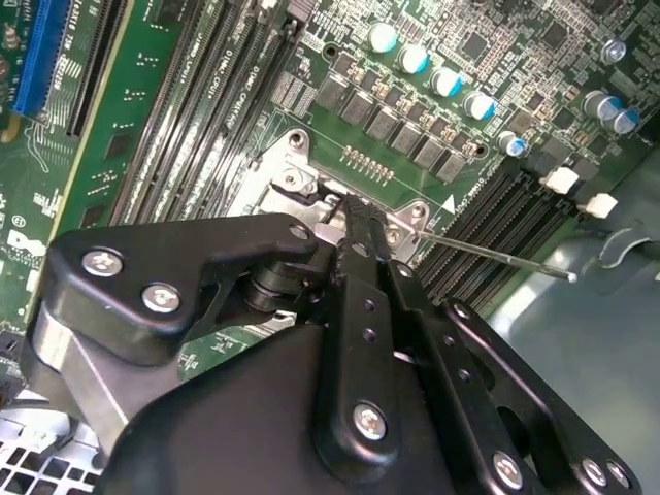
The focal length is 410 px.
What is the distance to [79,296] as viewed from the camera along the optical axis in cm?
6.3

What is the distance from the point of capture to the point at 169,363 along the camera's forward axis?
0.230ft

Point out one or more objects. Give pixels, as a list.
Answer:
- wire lever (495, 256)

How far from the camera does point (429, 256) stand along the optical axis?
0.175m

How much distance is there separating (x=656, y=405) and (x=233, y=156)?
0.521 feet

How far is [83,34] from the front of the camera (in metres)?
0.133

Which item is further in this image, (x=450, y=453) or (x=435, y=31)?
(x=435, y=31)

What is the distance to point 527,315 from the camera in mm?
180

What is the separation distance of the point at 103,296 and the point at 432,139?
11.9 centimetres

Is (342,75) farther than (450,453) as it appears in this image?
Yes

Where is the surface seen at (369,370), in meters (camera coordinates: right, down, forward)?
(0.007, 0.022, 0.073)

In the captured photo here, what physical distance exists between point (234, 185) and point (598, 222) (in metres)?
0.146

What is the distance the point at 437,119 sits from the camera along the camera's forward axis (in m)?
0.147

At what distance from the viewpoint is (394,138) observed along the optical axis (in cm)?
14.6

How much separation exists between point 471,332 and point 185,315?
0.254 ft

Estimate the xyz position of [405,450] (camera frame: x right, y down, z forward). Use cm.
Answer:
(1.3, 3.4, 6.8)

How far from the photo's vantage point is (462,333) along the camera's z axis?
0.368 ft

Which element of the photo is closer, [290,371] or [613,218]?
[290,371]
